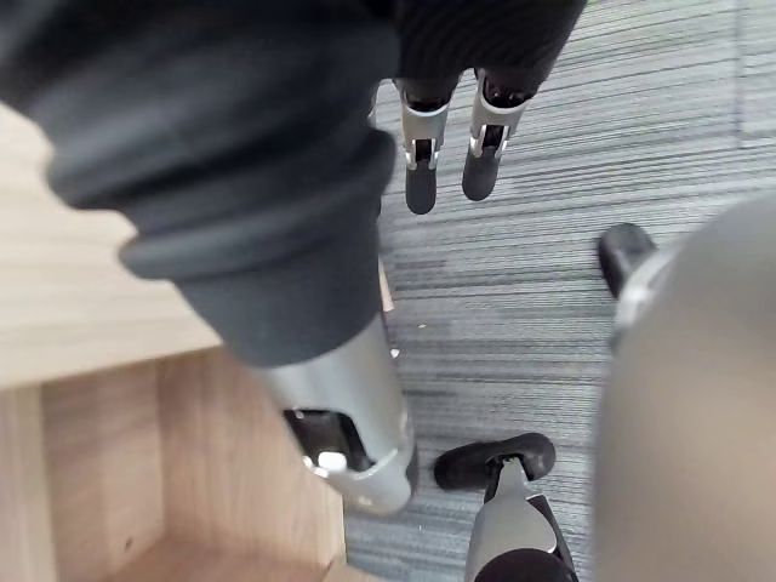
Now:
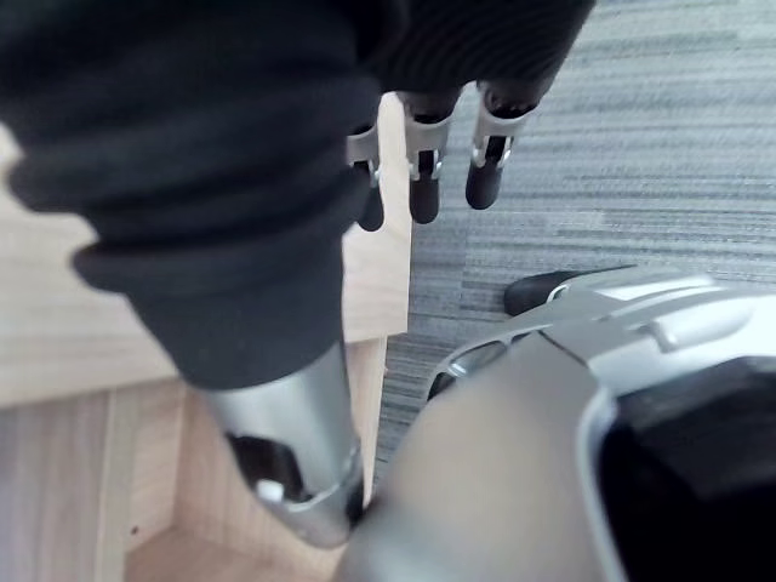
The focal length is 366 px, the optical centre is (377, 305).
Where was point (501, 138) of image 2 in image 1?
on the gripper
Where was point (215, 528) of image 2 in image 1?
[204, 529]
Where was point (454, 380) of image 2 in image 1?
moved
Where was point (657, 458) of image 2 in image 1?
moved
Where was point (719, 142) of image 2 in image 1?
[608, 95]
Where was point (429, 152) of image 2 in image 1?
on the gripper
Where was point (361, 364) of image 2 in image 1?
hidden
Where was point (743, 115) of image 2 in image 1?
[629, 64]
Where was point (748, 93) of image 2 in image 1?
[631, 42]
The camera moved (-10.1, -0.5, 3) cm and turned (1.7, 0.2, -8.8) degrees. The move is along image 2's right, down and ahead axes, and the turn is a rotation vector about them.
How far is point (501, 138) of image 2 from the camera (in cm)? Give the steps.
Match in image 1: it moves with the camera, so can't triangulate
Depth ≈ 15.7 cm
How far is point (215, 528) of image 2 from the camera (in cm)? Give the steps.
Match in image 1: (204, 529)
Lens distortion: small
Without the rotation = (204, 529) rotated by (-1.7, -0.2, 8.8) degrees = (166, 515)
Parallax in x = 166 - 215 = -49 px
Pixels from centre = 166 - 377 = -211 px
Depth = (focal length · move right - pixels from centre · move ahead) / parallax = (366 · (-10.1) - (-211) · 3) / (-49) = (-3696.6 - (-633)) / (-49) = -3063.6 / (-49) = 62.5 cm
